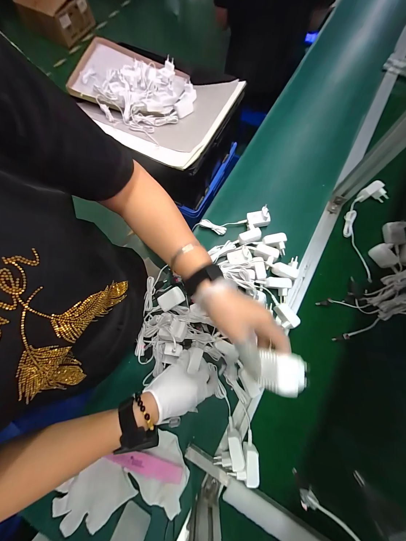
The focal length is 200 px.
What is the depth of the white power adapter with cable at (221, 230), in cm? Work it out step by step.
Endpoints: (194, 227), (269, 211)
Actual size ≈ 21.0 cm
Apparent size = √((269 - 194)² + (227 - 211)²) = 77 px
Depth = focal length · actual size / apparent size = 200 · 21.0 / 77 = 54.5 cm
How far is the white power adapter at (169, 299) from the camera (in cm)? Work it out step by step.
Endpoints: (159, 306), (182, 291)
Actual size ≈ 6.5 cm
Apparent size = √((182 - 159)² + (306 - 291)²) = 27 px
Depth = focal length · actual size / apparent size = 200 · 6.5 / 27 = 48.1 cm
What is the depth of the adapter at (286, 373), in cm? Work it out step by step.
Endpoints: (282, 353), (282, 397)
Actual size ≈ 5.2 cm
Apparent size = 397 - 353 = 44 px
Depth = focal length · actual size / apparent size = 200 · 5.2 / 44 = 23.6 cm
